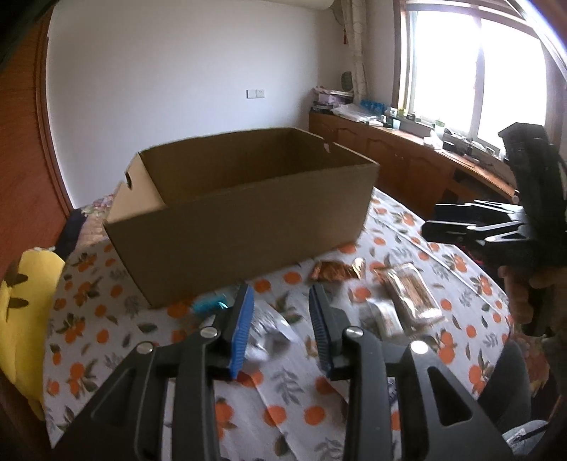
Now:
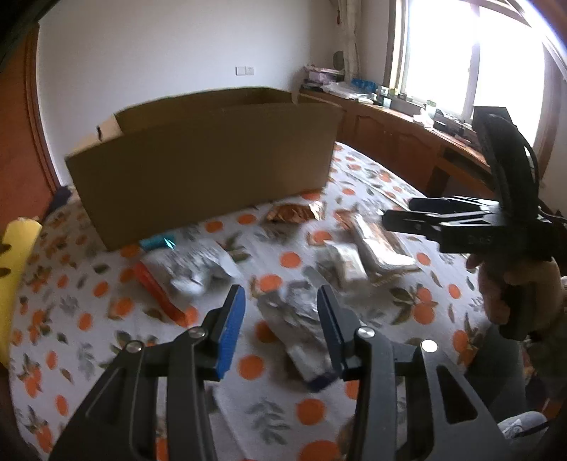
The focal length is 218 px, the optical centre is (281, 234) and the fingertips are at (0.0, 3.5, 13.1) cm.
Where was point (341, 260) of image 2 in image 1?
[383, 318]
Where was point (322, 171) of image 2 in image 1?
[358, 225]
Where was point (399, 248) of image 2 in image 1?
[428, 301]
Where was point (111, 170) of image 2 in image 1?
[158, 240]
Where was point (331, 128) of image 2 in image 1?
[369, 185]
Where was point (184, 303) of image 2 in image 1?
[251, 368]
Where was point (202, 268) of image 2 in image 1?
[265, 336]
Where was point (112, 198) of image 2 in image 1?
[159, 264]
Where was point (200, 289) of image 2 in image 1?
[264, 355]
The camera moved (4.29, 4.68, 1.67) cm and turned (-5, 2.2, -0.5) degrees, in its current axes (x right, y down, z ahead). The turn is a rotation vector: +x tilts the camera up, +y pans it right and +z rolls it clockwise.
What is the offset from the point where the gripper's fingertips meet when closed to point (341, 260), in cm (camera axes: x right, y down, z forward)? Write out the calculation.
Same point in image 1: (383, 318)
Lens distortion: too large to triangulate
Depth by eye ≈ 19.2 cm
Right of the camera ≈ 5.5 cm
Down from the camera ≈ 2.3 cm
From the fingertips = (right, down, depth) - fingertips = (5.5, 2.3, 19.2) - (0.0, 3.5, 13.1) = (5.5, -1.2, 6.1) cm
Between the fingers? no
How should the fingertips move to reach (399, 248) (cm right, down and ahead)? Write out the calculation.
Same point in image 1: (428, 301)
Lens distortion: too large to triangulate
Depth by eye ≈ 20.3 cm
Right of the camera ≈ 12.3 cm
Down from the camera ≈ 1.4 cm
From the fingertips = (right, down, depth) - fingertips = (12.3, 1.4, 20.3) - (0.0, 3.5, 13.1) = (12.3, -2.1, 7.2) cm
Between the fingers? no
